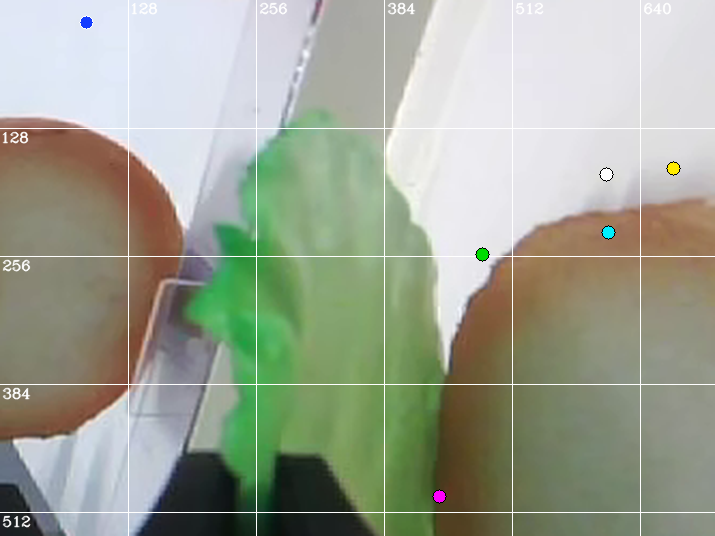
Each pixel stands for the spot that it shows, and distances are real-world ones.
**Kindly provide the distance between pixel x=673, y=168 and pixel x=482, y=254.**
The distance is about 5cm.

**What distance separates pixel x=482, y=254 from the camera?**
Somewhere near 23cm.

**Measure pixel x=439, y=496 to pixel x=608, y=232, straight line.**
It's about 6cm.

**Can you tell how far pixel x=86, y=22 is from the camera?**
40cm, roughly.

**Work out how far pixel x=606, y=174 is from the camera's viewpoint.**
Around 20cm.

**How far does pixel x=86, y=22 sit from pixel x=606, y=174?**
Around 26cm, point to point.

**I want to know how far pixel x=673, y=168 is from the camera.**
Roughly 19cm from the viewpoint.

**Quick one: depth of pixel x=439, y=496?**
It's roughly 20cm from the lens.

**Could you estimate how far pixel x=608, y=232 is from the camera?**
18cm or so.

